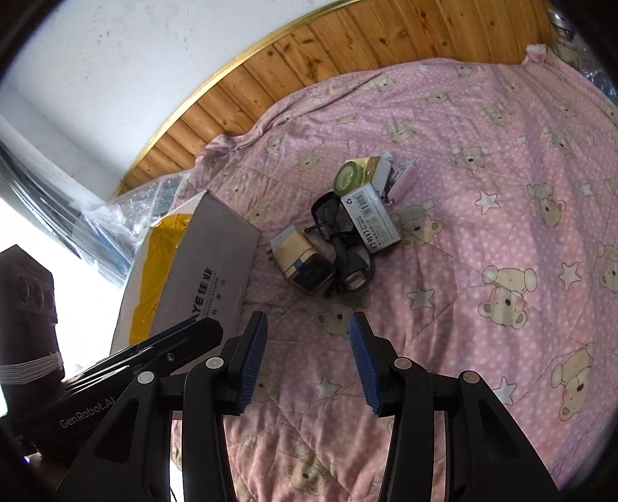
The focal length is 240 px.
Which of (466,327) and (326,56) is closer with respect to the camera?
(466,327)

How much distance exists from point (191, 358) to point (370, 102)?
1.600ft

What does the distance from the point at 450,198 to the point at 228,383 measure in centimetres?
27.5

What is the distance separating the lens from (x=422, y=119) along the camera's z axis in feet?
1.032

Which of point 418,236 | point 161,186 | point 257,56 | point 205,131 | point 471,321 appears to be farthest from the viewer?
point 161,186

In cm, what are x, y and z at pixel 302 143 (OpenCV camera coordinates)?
(-0.7, -23.2, 45.3)

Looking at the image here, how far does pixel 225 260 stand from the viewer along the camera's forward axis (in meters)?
0.323

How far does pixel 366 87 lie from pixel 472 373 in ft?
1.751

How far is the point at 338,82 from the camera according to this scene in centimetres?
42.9

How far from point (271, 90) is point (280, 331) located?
0.544m

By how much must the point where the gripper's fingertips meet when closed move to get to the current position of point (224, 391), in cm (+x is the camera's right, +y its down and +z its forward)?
(-2.9, 0.9, -6.1)

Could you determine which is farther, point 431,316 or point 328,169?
point 328,169

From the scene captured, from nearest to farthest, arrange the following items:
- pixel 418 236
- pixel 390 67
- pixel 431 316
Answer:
pixel 431 316
pixel 418 236
pixel 390 67

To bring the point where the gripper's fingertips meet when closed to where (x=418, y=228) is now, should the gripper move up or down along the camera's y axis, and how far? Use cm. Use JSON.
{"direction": "up", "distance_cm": 6.7}

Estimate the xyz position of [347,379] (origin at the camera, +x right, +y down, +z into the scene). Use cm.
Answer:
(4.1, 12.1, 20.9)

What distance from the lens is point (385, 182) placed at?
263 mm

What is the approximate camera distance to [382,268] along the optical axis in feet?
0.807

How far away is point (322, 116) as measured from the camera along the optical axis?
458 mm

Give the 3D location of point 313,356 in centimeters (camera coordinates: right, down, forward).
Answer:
(0.8, 10.8, 24.1)

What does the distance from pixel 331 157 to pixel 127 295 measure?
0.464m

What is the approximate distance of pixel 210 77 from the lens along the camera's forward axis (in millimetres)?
451

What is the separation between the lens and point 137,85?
438mm

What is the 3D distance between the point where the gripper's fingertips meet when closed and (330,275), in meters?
0.146

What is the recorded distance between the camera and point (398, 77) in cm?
35.5

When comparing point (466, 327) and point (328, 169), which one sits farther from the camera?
point (328, 169)

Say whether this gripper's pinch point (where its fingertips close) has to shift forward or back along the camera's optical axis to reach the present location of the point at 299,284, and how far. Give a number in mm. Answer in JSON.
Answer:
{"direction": "forward", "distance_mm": 134}

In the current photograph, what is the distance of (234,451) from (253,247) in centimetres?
31.1
